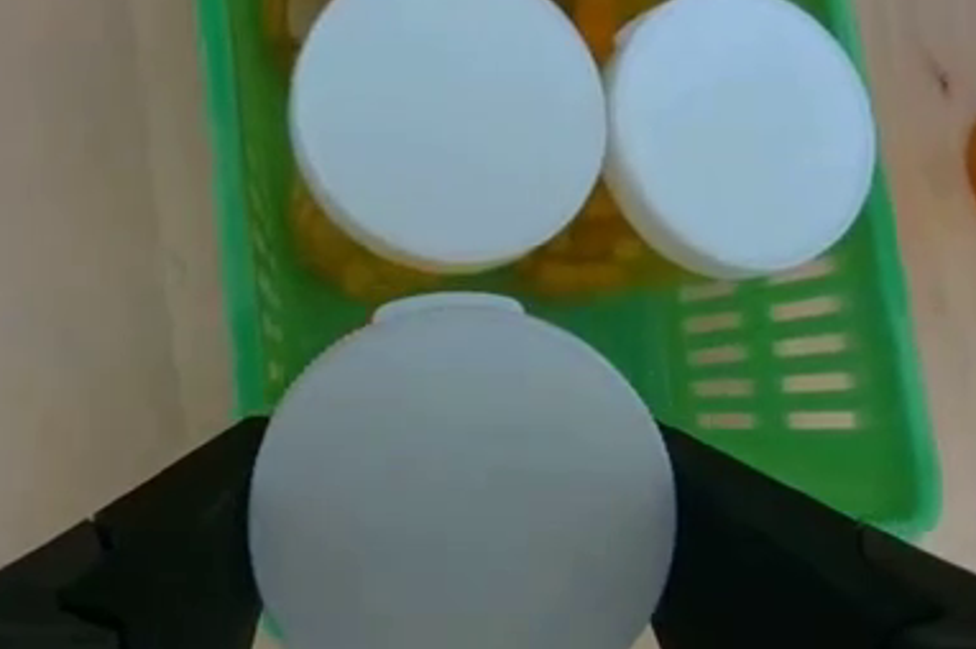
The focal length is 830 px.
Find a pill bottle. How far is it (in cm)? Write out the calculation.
Pixel: (742, 131)
Endpoints: (612, 124), (848, 227)
Span in pixels = √((848 - 612)² + (227 - 124)²) = 257 px
Actual span ≈ 4.0 cm
Depth = focal length · actual span / span in pixels = 830 · 4.0 / 257 = 12.9 cm
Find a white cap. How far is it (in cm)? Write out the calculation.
Pixel: (448, 88)
Endpoints: (332, 1), (560, 229)
Span in pixels = √((560 - 332)² + (229 - 1)²) = 322 px
Actual span ≈ 4.6 cm
Depth = focal length · actual span / span in pixels = 830 · 4.6 / 322 = 11.9 cm
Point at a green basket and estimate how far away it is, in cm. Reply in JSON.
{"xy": [770, 361], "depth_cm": 16.1}
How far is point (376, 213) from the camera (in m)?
0.115
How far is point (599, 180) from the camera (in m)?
0.127
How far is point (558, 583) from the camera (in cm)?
8.8
